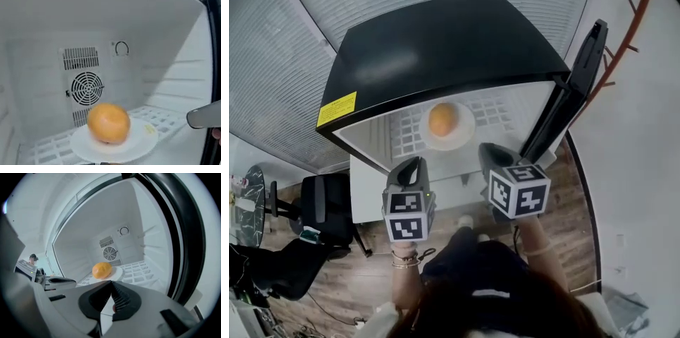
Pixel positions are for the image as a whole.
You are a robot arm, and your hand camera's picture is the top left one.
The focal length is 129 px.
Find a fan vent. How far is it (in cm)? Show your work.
Location: (86, 87)
Edge pixels: (87, 72), (87, 105)
Size in pixels = 105 - 72 = 33 px
Actual size: about 8.0 cm
Distance from the camera = focal length * actual size / size in pixels = 129 * 8.0 / 33 = 31.3 cm
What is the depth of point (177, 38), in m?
0.249
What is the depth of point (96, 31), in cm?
29.6
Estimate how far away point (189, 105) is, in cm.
26.3
